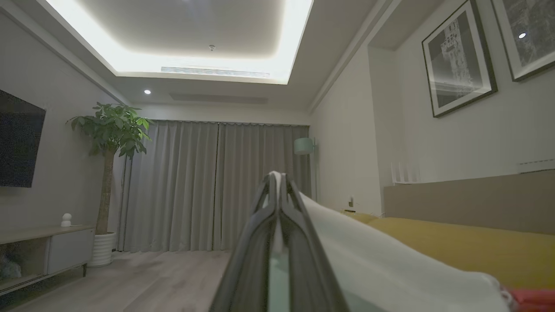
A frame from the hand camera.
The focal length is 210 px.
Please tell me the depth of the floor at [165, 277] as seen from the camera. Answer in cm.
I'd estimate 206.6cm.
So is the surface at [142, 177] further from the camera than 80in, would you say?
yep
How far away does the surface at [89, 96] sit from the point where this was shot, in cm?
That's 246.1cm.
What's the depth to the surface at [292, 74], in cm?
It's 272.0cm away.
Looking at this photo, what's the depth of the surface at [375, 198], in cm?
I'd say 172.2cm.
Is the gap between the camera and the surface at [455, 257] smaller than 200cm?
yep
